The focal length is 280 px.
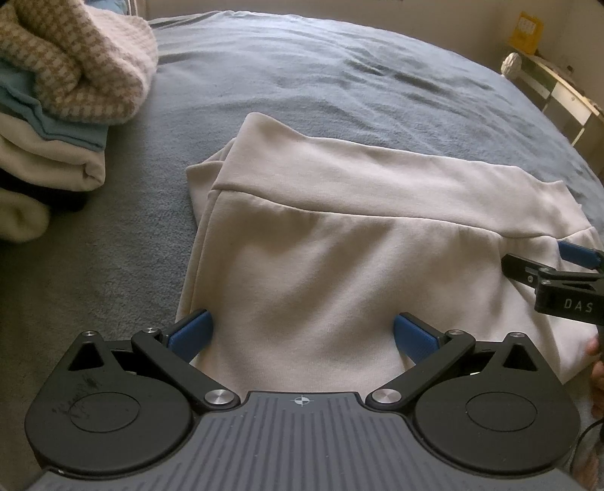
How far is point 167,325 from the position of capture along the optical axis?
145 mm

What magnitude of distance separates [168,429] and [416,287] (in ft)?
0.481

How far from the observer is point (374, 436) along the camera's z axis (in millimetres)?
50

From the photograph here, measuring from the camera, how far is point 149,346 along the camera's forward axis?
8.2 cm

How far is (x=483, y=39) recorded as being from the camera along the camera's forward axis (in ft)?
3.674

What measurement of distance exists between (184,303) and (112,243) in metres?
0.081

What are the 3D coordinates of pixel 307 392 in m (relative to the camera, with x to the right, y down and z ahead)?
(0.002, 0.069, 0.120)

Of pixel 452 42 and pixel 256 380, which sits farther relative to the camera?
pixel 452 42

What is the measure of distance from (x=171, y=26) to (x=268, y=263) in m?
0.796

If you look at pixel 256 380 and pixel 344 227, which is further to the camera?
pixel 344 227

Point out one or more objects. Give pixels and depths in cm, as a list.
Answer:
- cream garment (321, 264): 15.8 cm
- bed (302, 75): 34.4 cm

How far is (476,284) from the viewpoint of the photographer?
166 millimetres

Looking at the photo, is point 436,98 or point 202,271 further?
point 436,98

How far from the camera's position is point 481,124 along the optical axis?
36.5cm

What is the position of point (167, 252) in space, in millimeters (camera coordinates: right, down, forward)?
(-90, 4, 170)

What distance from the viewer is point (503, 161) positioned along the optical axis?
11.93 inches

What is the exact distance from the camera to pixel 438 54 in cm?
63.3

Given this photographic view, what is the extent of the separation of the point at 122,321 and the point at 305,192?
0.461ft
